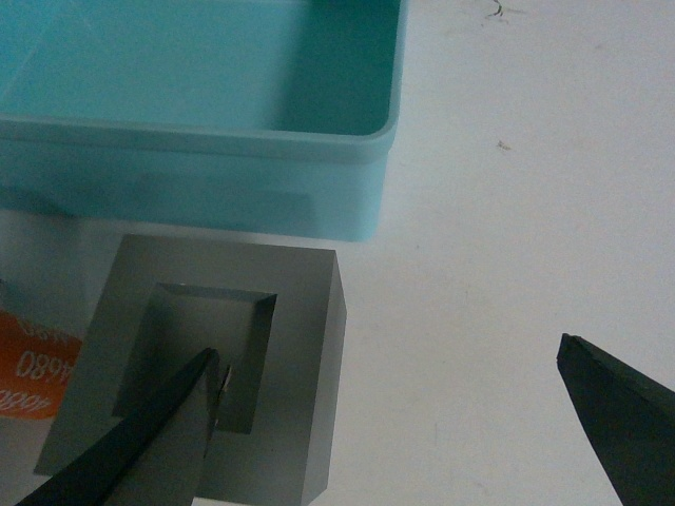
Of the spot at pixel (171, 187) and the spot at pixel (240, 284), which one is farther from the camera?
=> spot at pixel (171, 187)
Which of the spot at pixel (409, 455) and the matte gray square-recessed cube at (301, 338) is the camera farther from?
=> spot at pixel (409, 455)
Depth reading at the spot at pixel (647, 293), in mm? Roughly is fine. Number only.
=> 235
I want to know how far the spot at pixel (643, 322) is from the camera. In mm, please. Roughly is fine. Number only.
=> 228
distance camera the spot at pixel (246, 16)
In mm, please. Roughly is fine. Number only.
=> 352
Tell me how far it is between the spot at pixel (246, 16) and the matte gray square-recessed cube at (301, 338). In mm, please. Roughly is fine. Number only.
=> 314
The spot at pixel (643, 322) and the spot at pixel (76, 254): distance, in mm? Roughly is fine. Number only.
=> 342
